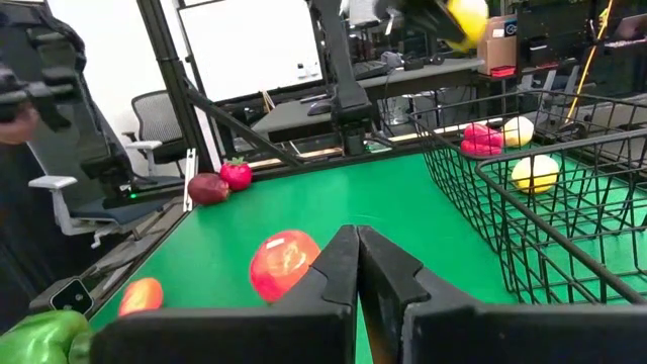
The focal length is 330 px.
**Question:** The pepper at pixel (36,342), left or right of the fingertips, and how much in centimetres?
**Answer:** left: 25.1

**Question:** how far forward along the approach axis is the pepper at pixel (36,342) relative to the finger tips
Answer in centimetres. Number only.
**Answer:** 11.0

